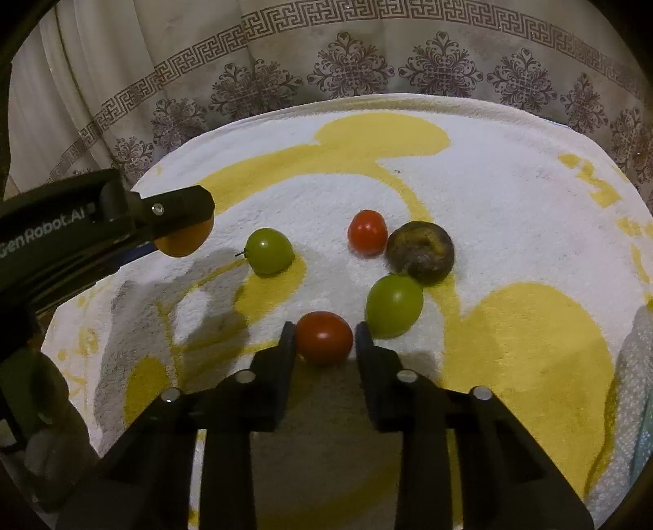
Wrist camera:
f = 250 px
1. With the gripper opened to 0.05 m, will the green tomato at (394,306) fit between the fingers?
yes
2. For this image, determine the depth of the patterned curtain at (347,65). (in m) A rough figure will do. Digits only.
0.31
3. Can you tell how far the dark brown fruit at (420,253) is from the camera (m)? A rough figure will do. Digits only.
0.13
